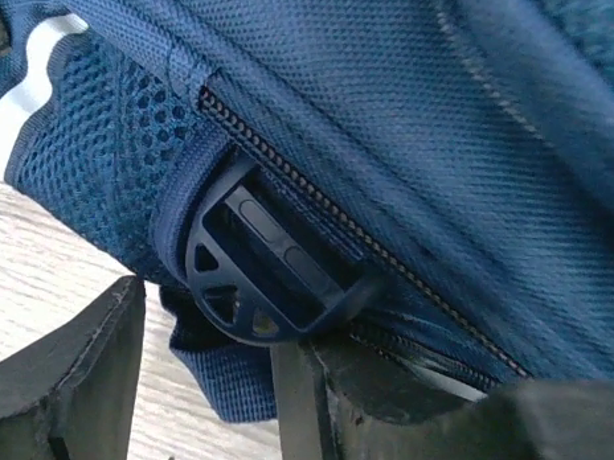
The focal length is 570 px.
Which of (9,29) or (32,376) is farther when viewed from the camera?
(9,29)

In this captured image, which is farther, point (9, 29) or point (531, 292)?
point (9, 29)

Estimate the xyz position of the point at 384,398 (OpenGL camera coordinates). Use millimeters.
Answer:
(10, -22, -77)

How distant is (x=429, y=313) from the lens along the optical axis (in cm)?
9.9

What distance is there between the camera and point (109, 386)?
9.6 centimetres

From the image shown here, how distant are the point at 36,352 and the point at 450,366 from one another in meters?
0.07

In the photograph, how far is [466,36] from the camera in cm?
7.8

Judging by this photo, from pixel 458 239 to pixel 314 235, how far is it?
0.075 ft

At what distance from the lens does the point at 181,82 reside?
0.09 meters

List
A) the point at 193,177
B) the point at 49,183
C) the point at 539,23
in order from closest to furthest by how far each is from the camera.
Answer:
1. the point at 539,23
2. the point at 193,177
3. the point at 49,183

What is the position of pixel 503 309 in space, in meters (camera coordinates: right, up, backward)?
(0.028, -0.012, -0.089)

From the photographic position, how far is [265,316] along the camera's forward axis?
0.10 m

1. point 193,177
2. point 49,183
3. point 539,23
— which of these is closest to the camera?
point 539,23

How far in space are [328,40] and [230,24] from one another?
1.5cm

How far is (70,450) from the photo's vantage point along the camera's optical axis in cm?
7.0

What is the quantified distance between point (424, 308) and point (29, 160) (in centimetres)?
9.1

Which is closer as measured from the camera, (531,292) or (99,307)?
(531,292)

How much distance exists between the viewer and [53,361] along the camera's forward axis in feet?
0.28

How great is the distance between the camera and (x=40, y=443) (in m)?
0.06

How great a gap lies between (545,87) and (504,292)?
0.03m

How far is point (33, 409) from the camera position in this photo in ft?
0.21

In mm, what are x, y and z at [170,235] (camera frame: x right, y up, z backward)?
(-25, -1, -102)
